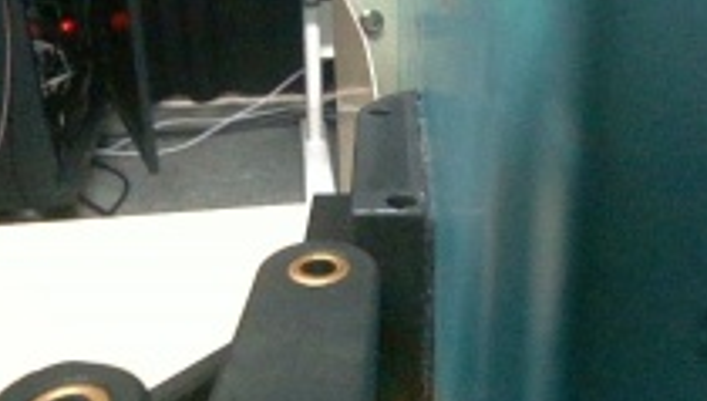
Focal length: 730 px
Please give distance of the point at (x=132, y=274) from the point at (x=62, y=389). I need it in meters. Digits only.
0.33
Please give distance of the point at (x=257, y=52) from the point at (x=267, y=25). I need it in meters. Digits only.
0.08
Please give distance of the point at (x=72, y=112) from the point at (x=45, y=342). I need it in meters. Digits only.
1.47
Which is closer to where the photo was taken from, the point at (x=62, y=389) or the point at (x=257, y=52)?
point at (x=62, y=389)
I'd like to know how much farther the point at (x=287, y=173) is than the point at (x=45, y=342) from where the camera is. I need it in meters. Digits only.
1.43
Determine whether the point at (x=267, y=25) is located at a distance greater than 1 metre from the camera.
yep
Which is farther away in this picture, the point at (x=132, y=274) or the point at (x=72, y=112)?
point at (x=72, y=112)
